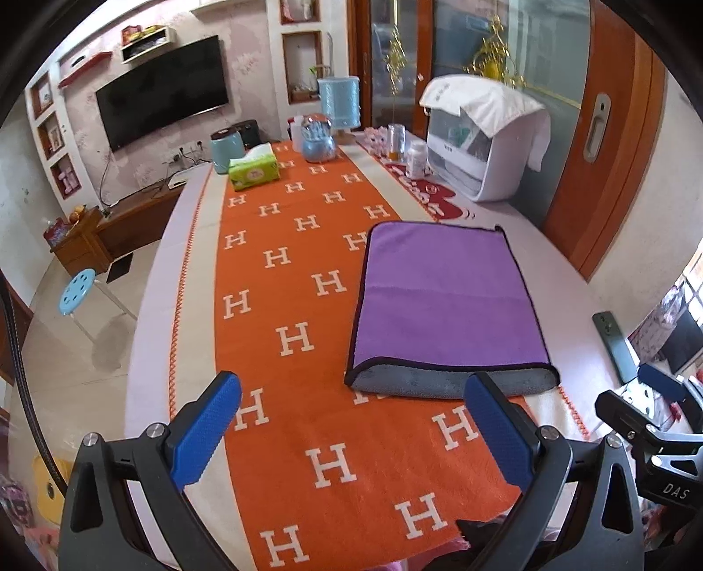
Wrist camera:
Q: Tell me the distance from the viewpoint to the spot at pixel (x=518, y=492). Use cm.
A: 20.7 centimeters
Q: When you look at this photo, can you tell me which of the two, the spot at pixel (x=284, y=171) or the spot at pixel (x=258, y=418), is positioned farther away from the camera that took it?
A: the spot at pixel (x=284, y=171)
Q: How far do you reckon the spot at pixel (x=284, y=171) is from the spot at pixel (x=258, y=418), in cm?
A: 66.2 centimeters
